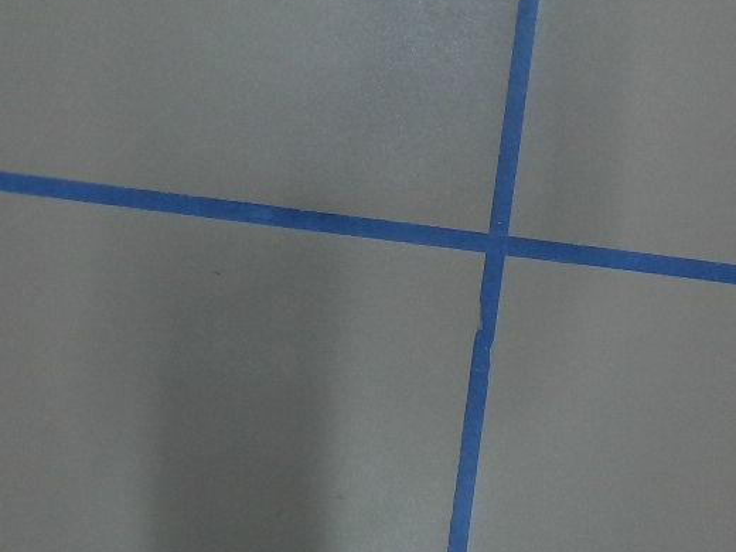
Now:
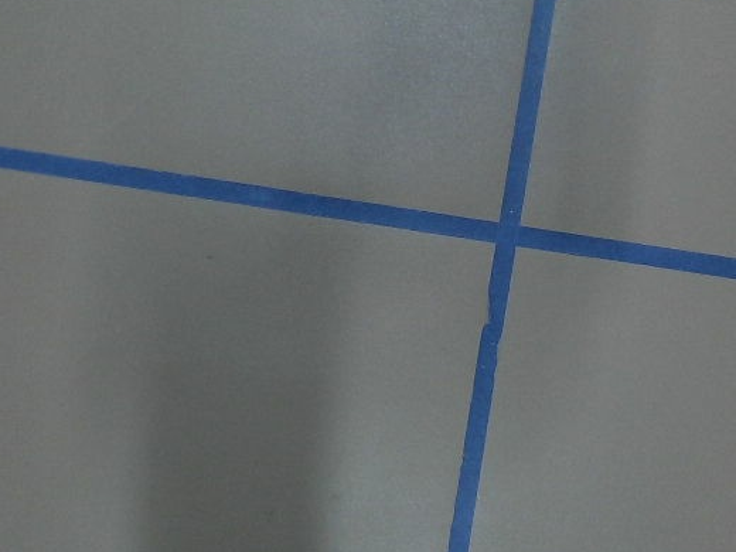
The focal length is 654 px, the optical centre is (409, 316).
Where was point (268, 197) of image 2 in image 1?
[269, 215]
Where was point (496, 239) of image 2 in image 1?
[485, 249]
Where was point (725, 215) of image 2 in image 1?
[702, 221]
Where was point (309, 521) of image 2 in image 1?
[315, 521]
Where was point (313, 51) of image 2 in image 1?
[309, 77]
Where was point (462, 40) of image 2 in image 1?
[449, 63]
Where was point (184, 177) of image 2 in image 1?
[190, 198]
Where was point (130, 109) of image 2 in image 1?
[138, 135]
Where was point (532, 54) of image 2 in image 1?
[516, 74]
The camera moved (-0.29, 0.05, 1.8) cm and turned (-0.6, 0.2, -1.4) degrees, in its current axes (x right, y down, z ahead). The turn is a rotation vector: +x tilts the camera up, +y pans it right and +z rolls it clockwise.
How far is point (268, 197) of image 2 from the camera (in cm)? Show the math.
Same point in image 1: (269, 215)
Lens distortion: small
Corrected for the turn = (269, 215) rotated by (0.6, -0.2, 1.4) degrees = (269, 204)
Disparity in y = 204 − 197 = 7 px, too small to triangulate
Depth by eye ≈ 31.2 cm
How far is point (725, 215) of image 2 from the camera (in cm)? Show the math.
Same point in image 1: (702, 221)
Lens distortion: small
Corrected for the turn = (702, 221) rotated by (0.6, -0.2, 1.4) degrees = (702, 221)
Disparity in x = 702 − 725 = -23 px
Pixels from centre = 702 − 409 = 293 px
Depth = (focal length × move right − pixels from centre × move ahead) / disparity = (654 × (-0.29) − 293 × 1.8) / (-23) = (-189.66 − 527.4) / (-23) = -717.06 / (-23) = 31.2 cm
